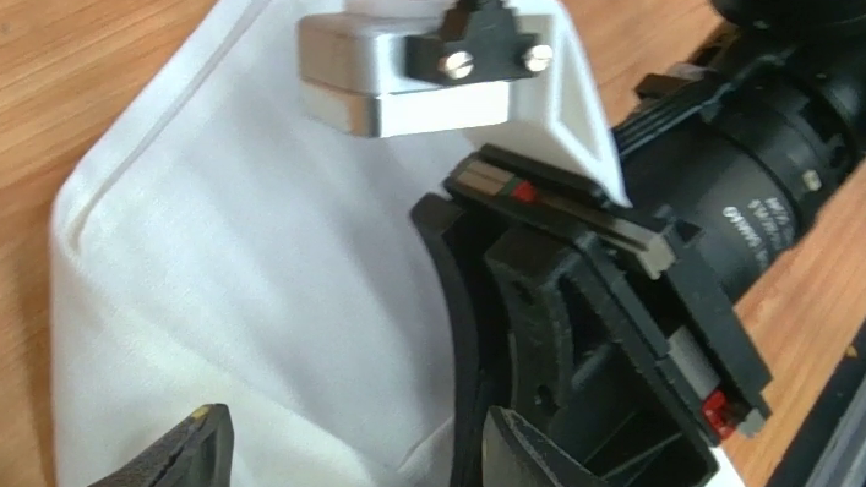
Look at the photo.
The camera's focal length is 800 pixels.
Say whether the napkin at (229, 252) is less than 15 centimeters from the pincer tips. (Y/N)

Y

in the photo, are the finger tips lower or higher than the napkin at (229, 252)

lower

